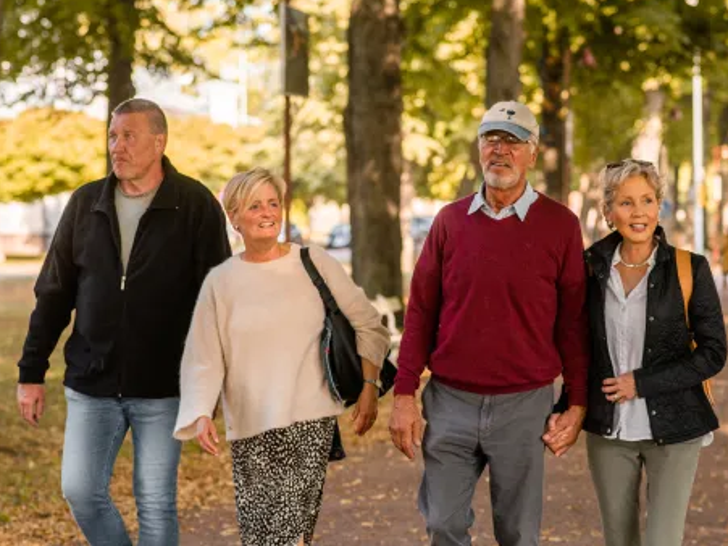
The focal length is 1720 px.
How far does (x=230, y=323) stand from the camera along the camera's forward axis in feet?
20.0

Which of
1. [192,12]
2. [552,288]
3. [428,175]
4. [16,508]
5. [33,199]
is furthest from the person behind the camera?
[33,199]

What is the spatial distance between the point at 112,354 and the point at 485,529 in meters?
4.23

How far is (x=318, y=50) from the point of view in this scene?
149 feet

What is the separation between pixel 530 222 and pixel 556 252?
14cm

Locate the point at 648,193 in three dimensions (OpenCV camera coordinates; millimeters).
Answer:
(958, -269, 5806)

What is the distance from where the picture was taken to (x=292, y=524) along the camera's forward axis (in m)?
6.12

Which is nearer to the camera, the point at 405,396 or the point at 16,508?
the point at 405,396

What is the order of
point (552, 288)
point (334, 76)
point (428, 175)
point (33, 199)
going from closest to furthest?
point (552, 288) → point (334, 76) → point (428, 175) → point (33, 199)

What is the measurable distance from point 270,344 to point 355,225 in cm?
1421

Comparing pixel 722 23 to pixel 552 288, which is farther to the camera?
pixel 722 23

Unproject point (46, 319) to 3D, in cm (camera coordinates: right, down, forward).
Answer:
(-121, 18, 657)

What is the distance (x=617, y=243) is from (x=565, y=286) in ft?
0.80

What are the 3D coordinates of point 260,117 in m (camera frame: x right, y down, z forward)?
(-4.27, -6.44, 71.35)

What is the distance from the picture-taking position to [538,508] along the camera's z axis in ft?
19.7

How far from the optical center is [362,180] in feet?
65.6

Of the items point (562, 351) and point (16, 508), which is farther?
point (16, 508)

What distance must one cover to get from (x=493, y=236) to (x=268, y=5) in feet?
63.6

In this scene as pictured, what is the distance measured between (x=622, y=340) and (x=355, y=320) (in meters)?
0.98

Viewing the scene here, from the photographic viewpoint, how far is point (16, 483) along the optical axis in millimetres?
11197

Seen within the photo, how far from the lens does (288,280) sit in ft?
20.1

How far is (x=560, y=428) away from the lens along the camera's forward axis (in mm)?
5848

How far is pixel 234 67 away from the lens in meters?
47.9
